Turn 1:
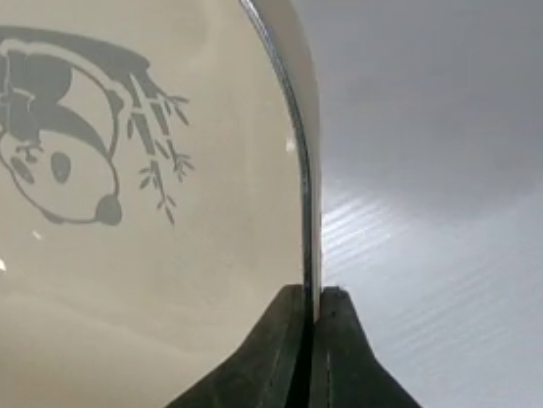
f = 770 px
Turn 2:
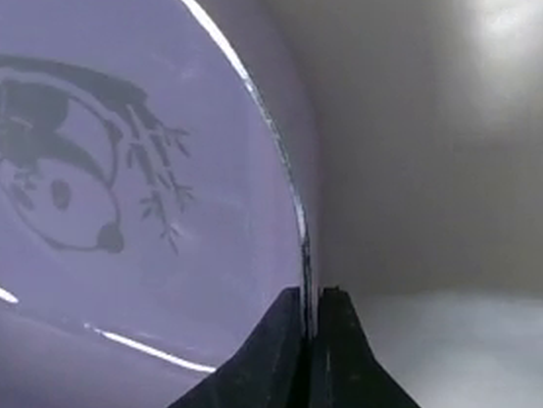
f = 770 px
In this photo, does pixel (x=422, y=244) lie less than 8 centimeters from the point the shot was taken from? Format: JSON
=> {"estimate": false}
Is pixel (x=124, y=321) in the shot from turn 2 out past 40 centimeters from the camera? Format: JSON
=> {"estimate": false}
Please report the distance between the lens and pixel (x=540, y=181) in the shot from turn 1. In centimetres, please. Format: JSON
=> {"estimate_cm": 29.2}
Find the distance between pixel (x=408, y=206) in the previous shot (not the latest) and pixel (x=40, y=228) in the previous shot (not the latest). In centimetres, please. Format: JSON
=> {"estimate_cm": 15.7}
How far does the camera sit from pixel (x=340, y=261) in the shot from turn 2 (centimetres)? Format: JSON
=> {"estimate_cm": 14.8}
